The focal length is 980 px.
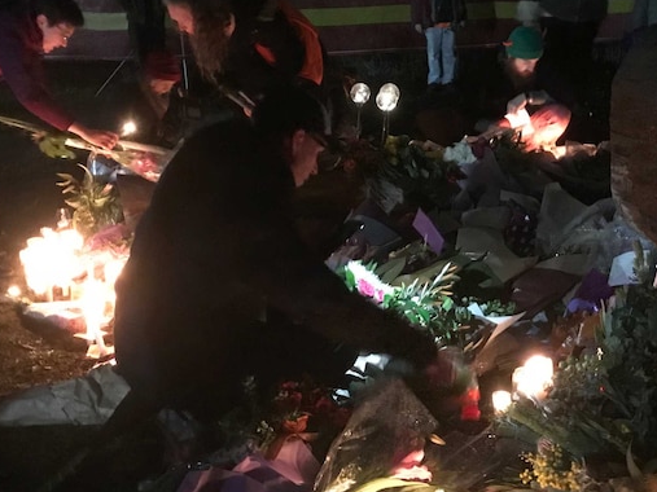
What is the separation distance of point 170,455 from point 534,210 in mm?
2516

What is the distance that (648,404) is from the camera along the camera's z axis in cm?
273

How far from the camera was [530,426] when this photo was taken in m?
2.99

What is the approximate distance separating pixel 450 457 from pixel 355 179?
2.04m

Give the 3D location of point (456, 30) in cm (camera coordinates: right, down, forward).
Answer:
(148, -249, 1134)

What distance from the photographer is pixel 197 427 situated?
365 cm

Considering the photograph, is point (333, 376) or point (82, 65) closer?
point (333, 376)

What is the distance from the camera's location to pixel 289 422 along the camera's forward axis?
3478 millimetres

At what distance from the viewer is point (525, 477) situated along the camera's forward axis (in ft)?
9.71

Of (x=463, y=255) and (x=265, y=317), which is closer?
(x=265, y=317)

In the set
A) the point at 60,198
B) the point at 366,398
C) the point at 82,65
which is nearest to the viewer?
the point at 366,398

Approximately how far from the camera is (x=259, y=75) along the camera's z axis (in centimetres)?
519

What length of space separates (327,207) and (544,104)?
9.01 feet

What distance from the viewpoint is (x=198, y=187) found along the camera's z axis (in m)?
3.31

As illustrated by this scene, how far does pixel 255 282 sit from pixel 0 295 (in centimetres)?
285

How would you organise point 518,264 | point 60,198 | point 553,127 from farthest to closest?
point 60,198, point 553,127, point 518,264

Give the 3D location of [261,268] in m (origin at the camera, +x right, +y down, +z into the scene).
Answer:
(-0.22, 0.08, 3.28)

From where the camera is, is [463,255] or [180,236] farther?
[463,255]

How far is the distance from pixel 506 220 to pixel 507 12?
307 inches

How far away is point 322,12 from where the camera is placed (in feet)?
40.1

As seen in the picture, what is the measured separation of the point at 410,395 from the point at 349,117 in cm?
292

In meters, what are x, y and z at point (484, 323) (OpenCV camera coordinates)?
(0.69, 0.34, 4.31)

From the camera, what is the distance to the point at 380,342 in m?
3.31
